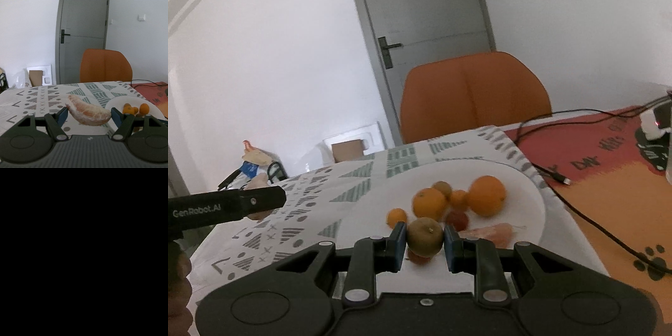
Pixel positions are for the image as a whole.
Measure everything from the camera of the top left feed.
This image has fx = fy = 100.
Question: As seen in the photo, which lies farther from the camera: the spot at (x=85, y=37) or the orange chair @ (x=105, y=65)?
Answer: It would be the spot at (x=85, y=37).

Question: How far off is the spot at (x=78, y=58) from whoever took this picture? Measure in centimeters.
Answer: Estimated at 159.6 centimeters.

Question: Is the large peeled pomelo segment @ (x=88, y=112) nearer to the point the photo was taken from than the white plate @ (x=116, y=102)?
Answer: yes

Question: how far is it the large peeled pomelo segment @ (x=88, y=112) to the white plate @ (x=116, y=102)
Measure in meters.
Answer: Just about 0.201 meters.

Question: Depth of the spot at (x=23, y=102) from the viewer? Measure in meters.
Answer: Approximately 0.307 meters.

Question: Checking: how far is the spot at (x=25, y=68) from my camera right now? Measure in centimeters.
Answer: The spot at (x=25, y=68) sits about 138.6 centimeters away.

